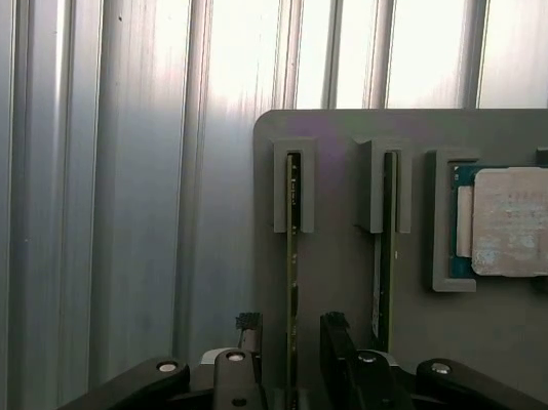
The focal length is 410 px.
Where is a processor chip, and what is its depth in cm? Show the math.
Position in the image: (521, 219)
Edges: (523, 276), (529, 167)
Apparent span = √((529 - 523)² + (276 - 167)²) = 109 px
Real span ≈ 4.4 cm
Distance = focal length × real span / apparent span = 410 × 4.4 / 109 = 16.6 cm
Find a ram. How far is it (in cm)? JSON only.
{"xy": [291, 254], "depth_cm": 15.7}
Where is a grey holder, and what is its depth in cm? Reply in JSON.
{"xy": [375, 189], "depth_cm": 15.3}
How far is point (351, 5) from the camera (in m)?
0.177
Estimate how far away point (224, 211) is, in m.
0.184
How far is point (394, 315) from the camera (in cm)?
17.5
